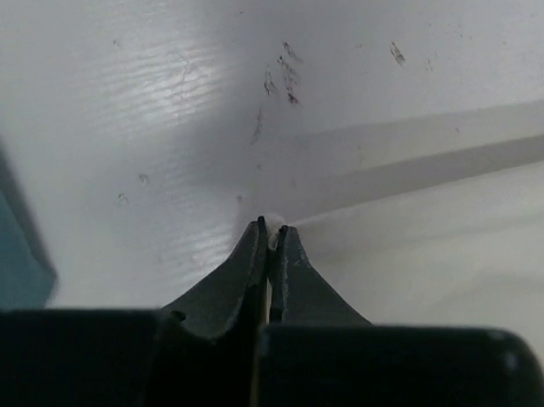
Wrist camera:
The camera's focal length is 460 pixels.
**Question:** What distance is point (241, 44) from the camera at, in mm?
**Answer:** 179 millimetres

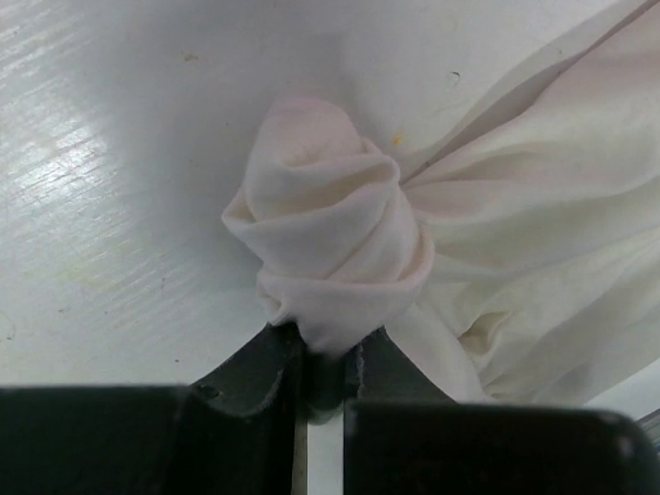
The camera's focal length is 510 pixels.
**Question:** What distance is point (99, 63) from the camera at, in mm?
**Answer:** 101 millimetres

